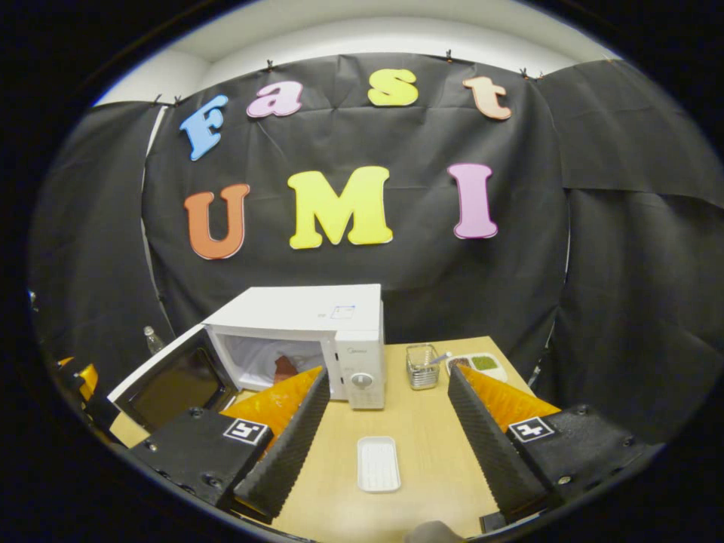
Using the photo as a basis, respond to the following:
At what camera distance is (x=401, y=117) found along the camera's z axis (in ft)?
2.204

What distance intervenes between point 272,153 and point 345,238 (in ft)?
1.505

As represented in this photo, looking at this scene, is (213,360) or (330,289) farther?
(330,289)

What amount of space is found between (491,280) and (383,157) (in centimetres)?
62.6

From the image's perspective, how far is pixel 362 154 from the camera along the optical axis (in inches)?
28.86

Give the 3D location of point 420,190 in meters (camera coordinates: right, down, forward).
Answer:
(0.191, -0.310, 0.747)

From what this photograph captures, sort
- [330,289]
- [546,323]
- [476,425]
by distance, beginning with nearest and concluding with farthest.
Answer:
1. [476,425]
2. [330,289]
3. [546,323]

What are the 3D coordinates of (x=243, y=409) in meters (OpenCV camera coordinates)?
(-0.056, 0.070, 0.083)

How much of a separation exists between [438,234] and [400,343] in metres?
0.475

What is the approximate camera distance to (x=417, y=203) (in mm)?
758

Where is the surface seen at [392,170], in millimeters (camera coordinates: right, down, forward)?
(97, -387, 742)

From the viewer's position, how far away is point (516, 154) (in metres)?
0.642

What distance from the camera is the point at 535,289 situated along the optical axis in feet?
2.521

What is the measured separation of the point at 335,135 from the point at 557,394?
1.547 m

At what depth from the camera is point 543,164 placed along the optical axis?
633mm

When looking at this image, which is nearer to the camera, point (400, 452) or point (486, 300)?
point (400, 452)

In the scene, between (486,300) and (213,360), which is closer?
(213,360)

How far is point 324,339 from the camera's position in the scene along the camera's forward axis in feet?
1.430

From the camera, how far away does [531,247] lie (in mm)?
732

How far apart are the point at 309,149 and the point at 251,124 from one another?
294 mm

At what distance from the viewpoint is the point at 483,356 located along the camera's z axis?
60.7cm

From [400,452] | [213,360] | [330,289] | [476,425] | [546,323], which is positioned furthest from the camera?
[546,323]

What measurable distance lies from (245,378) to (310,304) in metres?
0.310
